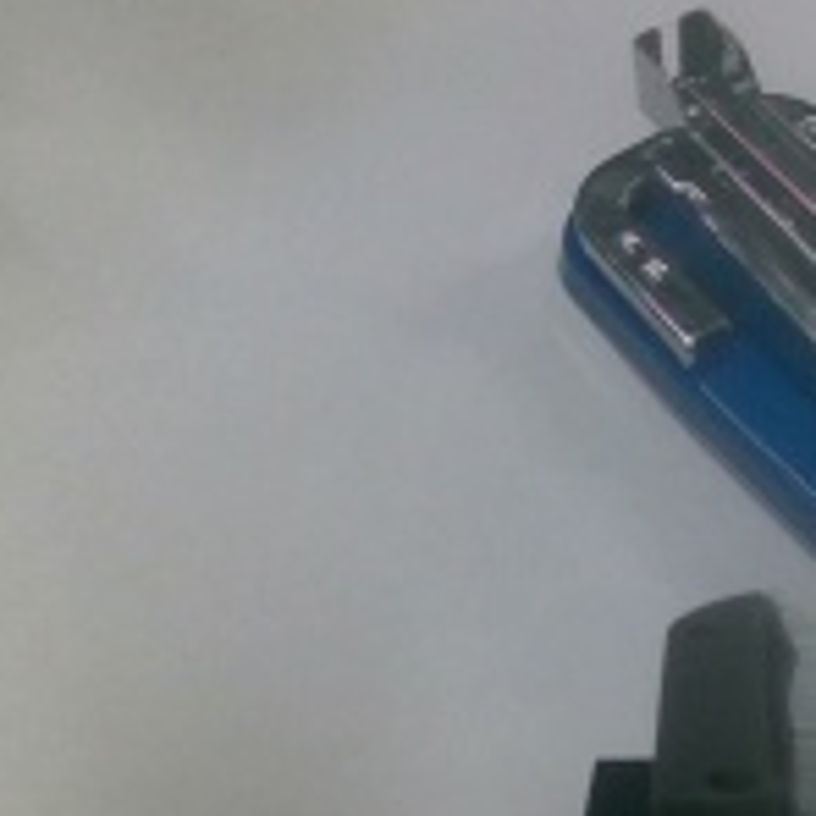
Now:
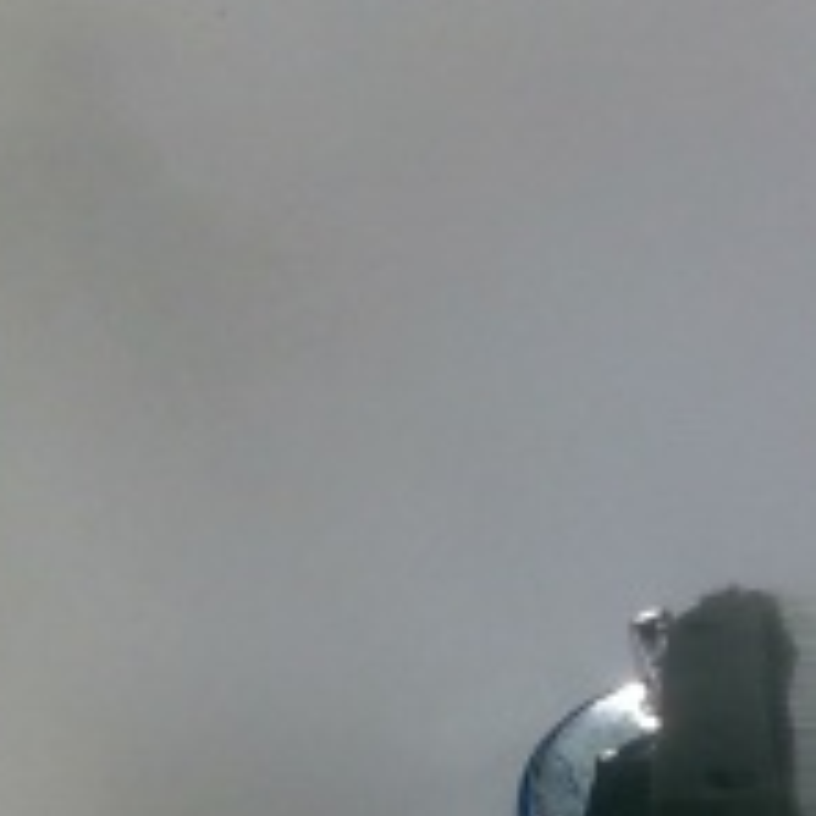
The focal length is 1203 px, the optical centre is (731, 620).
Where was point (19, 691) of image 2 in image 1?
[142, 282]
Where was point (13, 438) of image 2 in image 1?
[76, 127]
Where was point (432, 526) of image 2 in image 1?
[443, 120]
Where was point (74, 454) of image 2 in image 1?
[132, 128]
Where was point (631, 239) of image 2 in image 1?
out of view
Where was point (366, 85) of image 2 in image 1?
out of view
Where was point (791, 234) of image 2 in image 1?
out of view
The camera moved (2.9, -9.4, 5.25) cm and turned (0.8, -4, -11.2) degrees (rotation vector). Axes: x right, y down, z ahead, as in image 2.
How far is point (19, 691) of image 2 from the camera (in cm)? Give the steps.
Same point in image 1: (142, 282)
Lens distortion: small
Without the rotation = (142, 282) rotated by (-0.8, 4, 11.2) degrees = (316, 213)
Shift in y = 213 − 691 = -478 px
Pixels from centre = 213 − 620 = -407 px
Depth = (focal length × move down − pixels from centre × move ahead) ÷ shift = (1203 × (-9.4) − (-407) × 5.25) ÷ (-478) = (-11308.2 − (-2136.75)) ÷ (-478) = -9171.45 ÷ (-478) = 19.2 cm
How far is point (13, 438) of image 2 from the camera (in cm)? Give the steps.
Same point in image 1: (76, 127)
Lens distortion: small
Without the rotation = (76, 127) rotated by (-0.8, 4, 11.2) degrees = (285, 56)
Shift in y = 56 − 438 = -382 px
Pixels from centre = 56 − 620 = -564 px
Depth = (focal length × move down − pixels from centre × move ahead) ÷ shift = (1203 × (-9.4) − (-564) × 5.25) ÷ (-382) = (-11308.2 − (-2961)) ÷ (-382) = -8347.2 ÷ (-382) = 21.9 cm
